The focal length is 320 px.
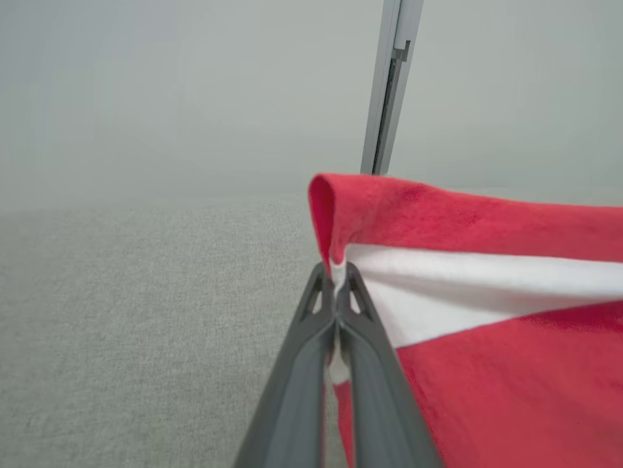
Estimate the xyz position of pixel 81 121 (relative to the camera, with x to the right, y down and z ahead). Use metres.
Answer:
(-0.396, -0.194, 0.584)

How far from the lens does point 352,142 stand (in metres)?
0.680

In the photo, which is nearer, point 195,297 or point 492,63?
point 195,297

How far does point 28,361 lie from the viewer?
0.188 meters

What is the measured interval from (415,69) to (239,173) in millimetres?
406

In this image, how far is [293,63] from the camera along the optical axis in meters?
0.579

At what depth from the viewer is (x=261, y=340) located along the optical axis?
198 millimetres

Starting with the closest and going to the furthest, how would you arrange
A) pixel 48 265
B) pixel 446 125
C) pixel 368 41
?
pixel 48 265
pixel 368 41
pixel 446 125

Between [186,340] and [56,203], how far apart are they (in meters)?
0.638

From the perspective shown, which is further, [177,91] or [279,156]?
[279,156]

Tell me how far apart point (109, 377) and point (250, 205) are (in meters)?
0.215

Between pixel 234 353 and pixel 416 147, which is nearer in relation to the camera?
pixel 234 353

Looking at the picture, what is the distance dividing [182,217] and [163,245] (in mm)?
53

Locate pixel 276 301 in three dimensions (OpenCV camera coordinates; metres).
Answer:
(-0.024, 0.048, 0.226)

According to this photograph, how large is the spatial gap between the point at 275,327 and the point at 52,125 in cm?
61.4

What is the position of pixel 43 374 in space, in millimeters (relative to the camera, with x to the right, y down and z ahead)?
(-149, 78, 182)

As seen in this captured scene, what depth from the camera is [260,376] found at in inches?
7.05

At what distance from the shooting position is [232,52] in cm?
55.7

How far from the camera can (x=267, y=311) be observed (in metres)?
0.218

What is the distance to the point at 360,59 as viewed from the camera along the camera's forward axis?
1.935 feet

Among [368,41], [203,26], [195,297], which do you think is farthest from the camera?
[368,41]

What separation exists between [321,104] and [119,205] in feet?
1.365

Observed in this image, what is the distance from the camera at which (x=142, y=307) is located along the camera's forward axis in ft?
0.725
